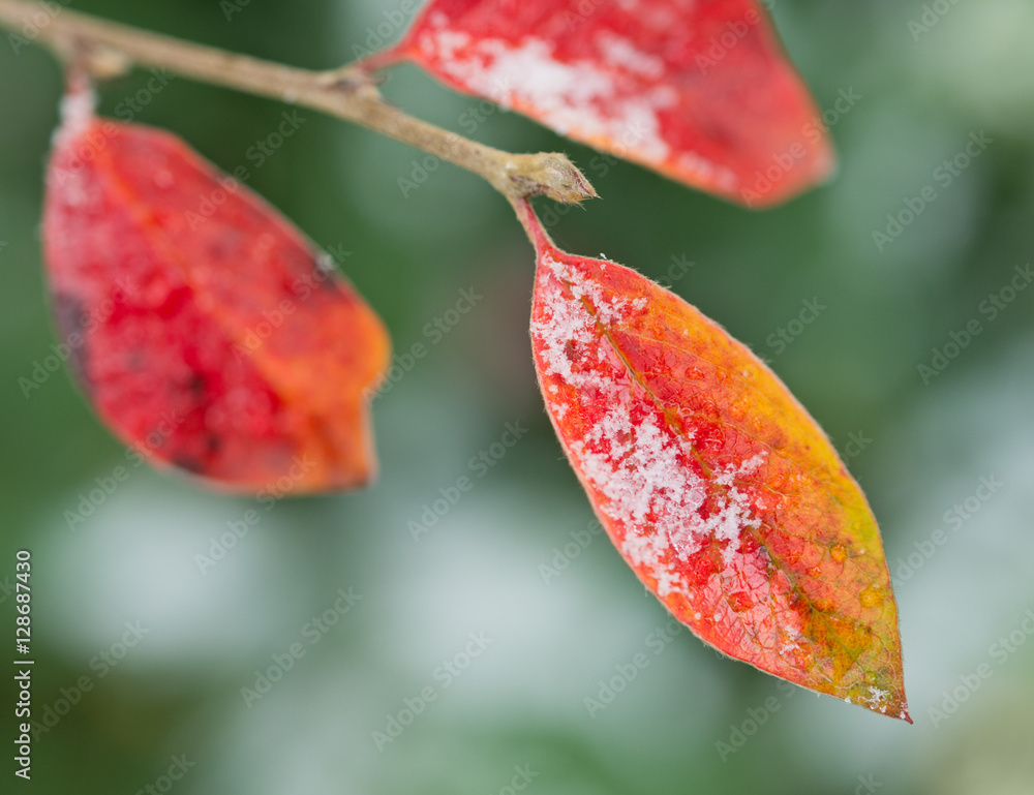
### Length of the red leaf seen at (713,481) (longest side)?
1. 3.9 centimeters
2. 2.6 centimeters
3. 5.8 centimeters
1.

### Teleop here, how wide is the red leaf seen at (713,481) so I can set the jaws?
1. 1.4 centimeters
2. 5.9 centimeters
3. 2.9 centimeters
1.

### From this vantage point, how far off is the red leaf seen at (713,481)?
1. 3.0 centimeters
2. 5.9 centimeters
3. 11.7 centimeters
2.

